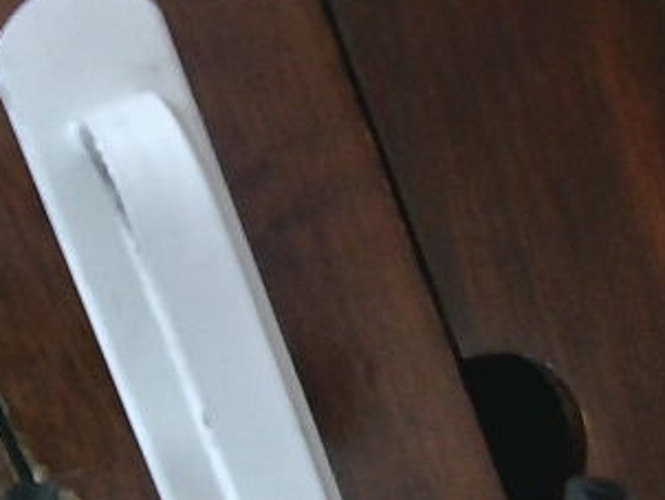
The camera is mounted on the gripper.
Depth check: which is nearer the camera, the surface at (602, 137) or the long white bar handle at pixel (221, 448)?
The closer one is the long white bar handle at pixel (221, 448).
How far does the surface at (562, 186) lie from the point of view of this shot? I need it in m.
Maybe 0.201 metres.
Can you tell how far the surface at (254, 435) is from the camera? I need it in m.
Maybe 0.149 metres.
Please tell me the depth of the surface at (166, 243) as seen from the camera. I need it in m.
It's about 0.143 metres away.
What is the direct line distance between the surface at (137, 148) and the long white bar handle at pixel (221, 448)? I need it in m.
The distance is about 0.044 metres.
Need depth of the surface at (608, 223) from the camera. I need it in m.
It's 0.204 metres away.
